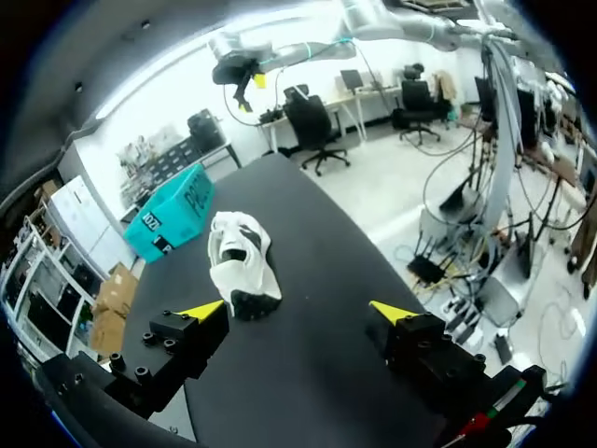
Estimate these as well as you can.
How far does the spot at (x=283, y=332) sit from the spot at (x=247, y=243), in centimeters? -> approx. 15.7 cm
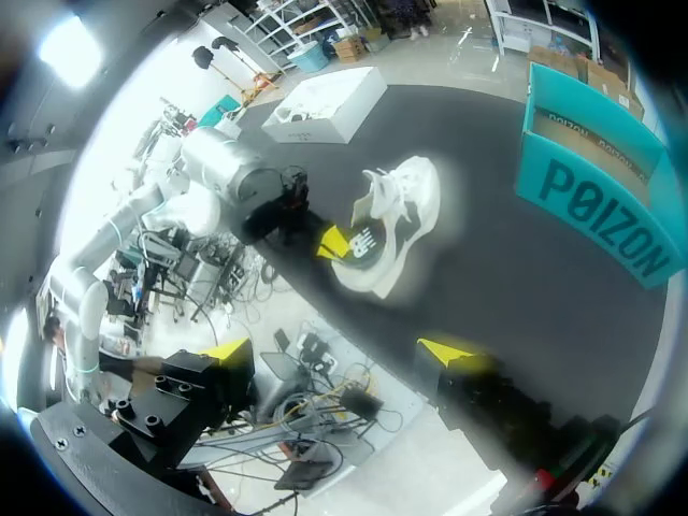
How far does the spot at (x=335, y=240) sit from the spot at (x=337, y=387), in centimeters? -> approx. 98.5 cm
